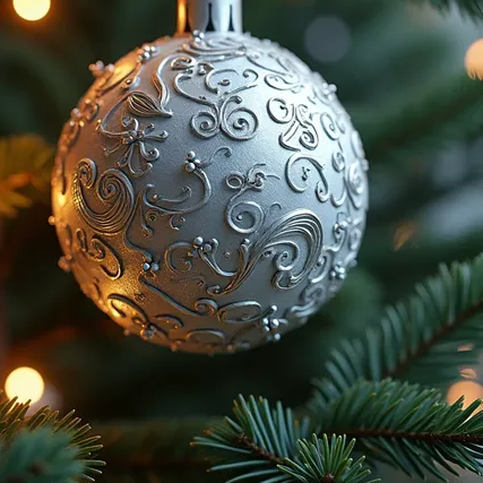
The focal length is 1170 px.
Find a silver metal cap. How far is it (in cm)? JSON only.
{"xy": [209, 13], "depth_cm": 30.7}
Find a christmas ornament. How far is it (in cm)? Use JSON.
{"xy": [210, 181], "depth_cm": 27.6}
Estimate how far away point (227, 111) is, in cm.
28.1
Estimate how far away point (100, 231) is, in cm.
28.4
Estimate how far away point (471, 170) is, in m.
0.444
